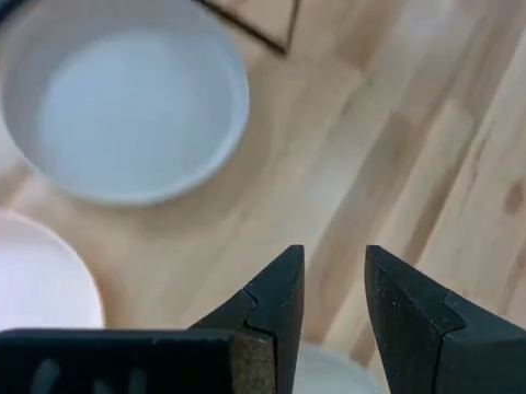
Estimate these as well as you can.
alignment offset from the gripper's centerline to the round white shallow plate at 125,99: Left 6.5 in, up 1.3 in
axial distance tip to the round white shallow plate at 125,99: 8.4 in
in-plane offset from the gripper's centerline to the pale pink plate at 23,279: Left 8.7 in, down 3.5 in
the pale pink plate at 23,279 range from camera: 10.2 in
